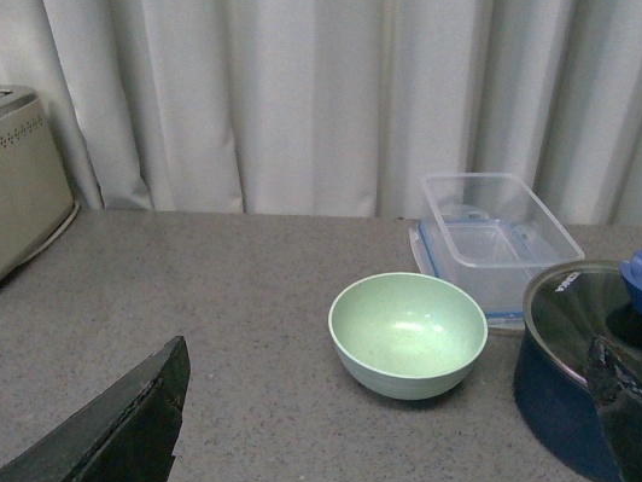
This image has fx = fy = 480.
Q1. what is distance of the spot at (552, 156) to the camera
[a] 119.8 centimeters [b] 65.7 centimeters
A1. b

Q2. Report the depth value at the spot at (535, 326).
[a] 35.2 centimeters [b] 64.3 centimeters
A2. a

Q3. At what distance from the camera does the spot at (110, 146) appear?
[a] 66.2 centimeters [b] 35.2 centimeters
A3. a

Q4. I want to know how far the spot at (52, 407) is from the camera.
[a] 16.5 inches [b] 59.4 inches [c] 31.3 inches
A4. a

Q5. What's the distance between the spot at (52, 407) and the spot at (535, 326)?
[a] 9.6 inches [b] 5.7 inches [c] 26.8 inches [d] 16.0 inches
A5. d

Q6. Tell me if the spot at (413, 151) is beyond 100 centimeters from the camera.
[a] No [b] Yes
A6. a

